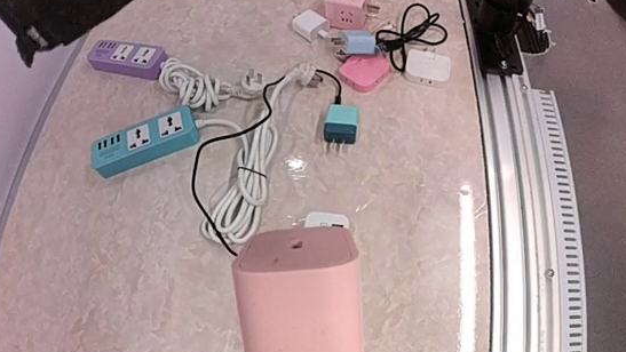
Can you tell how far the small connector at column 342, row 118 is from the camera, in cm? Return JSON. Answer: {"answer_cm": 50.7}
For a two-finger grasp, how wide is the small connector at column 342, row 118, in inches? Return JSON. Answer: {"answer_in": 1.7}
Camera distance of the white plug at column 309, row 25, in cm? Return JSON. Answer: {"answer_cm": 59.0}
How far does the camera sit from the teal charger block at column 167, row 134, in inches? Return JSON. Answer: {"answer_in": 20.6}
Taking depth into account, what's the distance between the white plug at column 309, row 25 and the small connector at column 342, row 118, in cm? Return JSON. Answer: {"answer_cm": 18.5}
